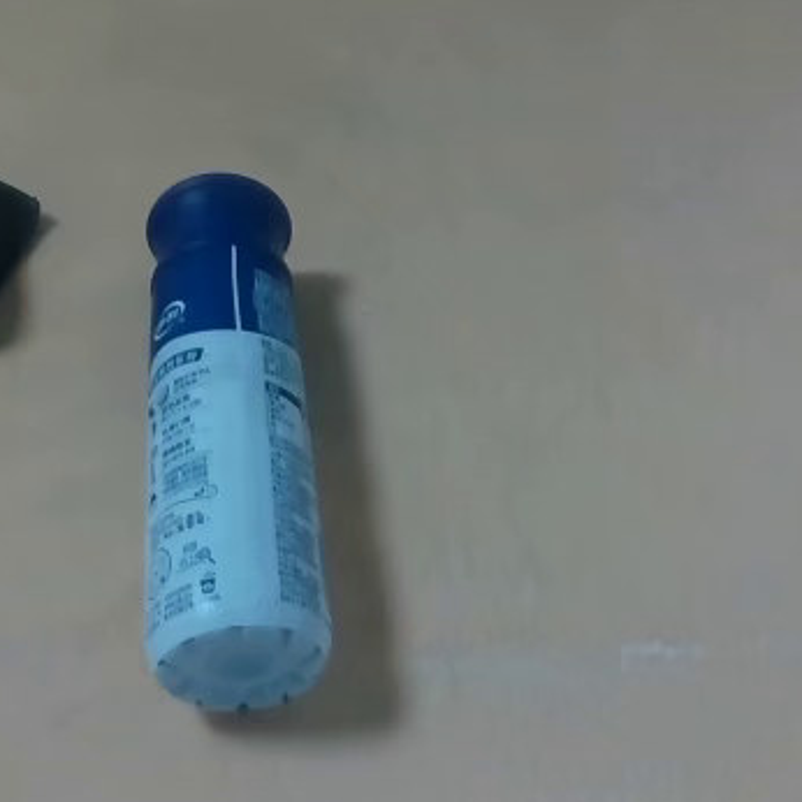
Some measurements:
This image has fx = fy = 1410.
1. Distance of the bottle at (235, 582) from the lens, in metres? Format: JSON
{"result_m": 0.365}
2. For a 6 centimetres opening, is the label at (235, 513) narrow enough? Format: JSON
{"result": true}
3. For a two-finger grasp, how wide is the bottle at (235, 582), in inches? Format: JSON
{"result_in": 1.8}
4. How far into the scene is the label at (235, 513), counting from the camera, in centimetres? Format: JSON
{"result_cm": 37.8}
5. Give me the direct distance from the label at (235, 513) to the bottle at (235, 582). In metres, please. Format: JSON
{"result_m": 0.022}
